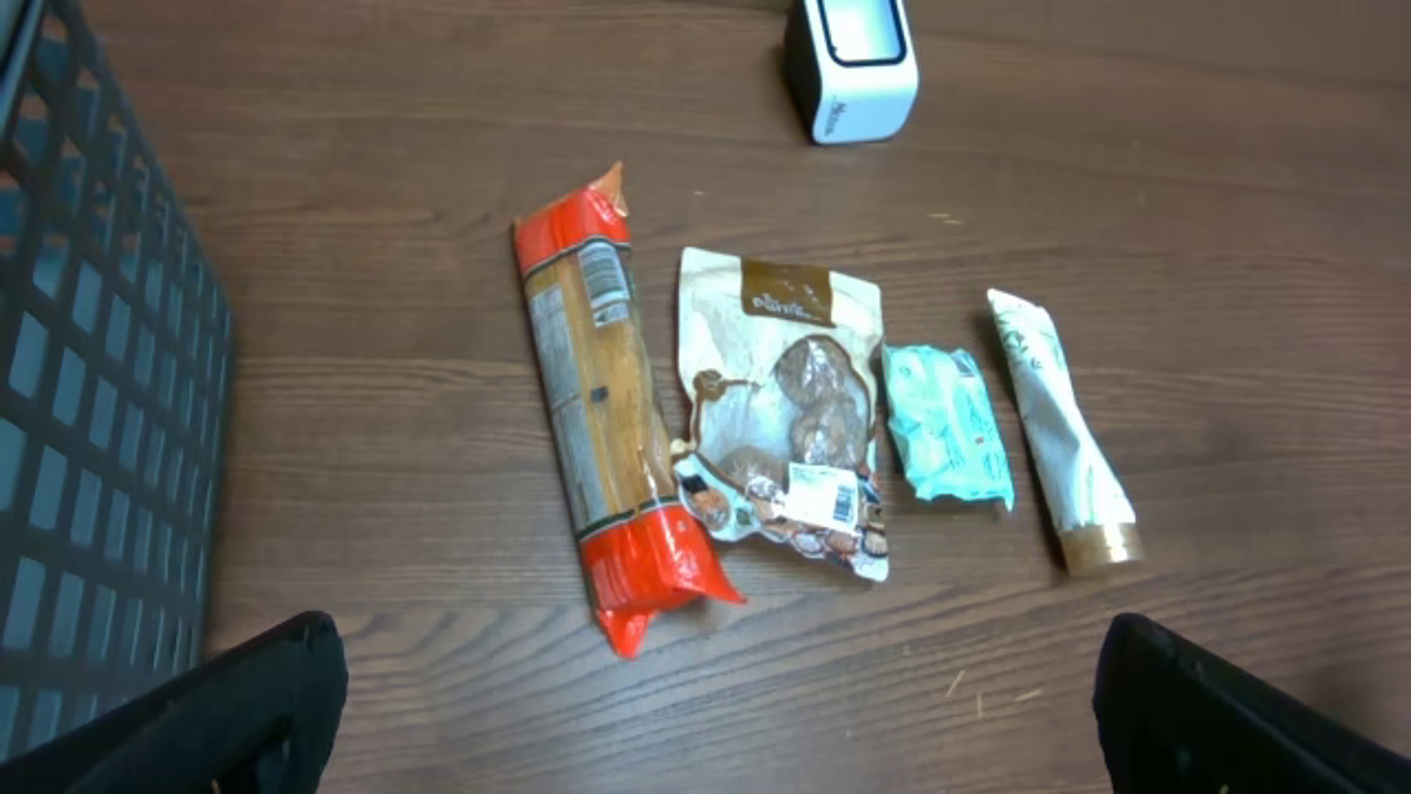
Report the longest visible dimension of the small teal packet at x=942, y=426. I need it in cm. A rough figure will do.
11 cm
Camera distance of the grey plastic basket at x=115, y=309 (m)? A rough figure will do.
0.27 m
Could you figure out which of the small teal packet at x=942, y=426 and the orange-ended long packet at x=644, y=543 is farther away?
the small teal packet
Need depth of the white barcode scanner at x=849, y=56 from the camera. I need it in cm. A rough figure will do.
56 cm
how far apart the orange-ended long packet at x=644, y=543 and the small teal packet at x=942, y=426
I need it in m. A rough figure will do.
0.23 m
